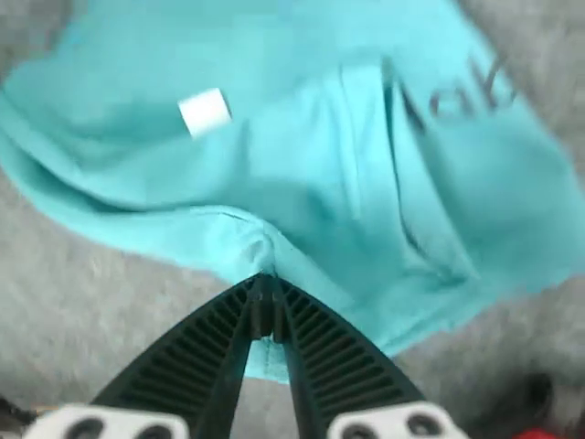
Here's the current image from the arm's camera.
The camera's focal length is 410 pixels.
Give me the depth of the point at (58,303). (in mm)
Around 200 mm.
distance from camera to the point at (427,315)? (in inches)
Close to 6.4 in.
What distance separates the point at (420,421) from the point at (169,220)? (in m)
Around 0.105 m, point to point.
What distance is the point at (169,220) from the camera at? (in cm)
That's 14.7 cm.
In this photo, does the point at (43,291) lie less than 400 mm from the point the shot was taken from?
yes
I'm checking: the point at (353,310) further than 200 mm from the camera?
no
